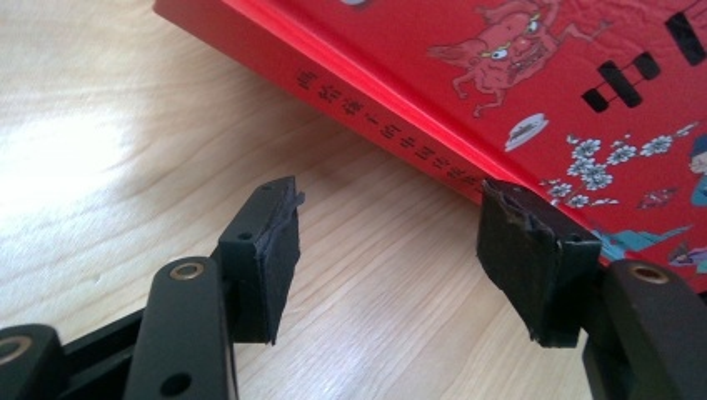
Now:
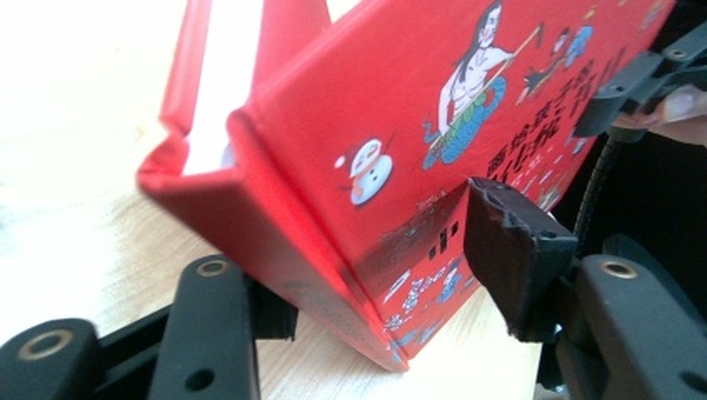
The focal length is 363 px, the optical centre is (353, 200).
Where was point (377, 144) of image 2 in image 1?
moved
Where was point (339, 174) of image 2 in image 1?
moved
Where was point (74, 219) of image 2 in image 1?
out of view
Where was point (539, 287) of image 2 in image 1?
on the gripper
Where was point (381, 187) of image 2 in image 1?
moved
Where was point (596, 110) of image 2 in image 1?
moved
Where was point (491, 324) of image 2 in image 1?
hidden
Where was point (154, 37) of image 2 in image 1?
out of view
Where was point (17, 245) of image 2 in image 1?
out of view
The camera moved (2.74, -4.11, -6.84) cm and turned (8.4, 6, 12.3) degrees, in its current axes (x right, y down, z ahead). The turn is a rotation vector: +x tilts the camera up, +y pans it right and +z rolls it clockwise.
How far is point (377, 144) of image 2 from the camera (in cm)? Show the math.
Match in image 1: it moved, so can't triangulate
Depth ≈ 6.8 cm
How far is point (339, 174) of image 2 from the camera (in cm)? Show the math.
Match in image 1: it moved, so can't triangulate
Depth ≈ 6.6 cm
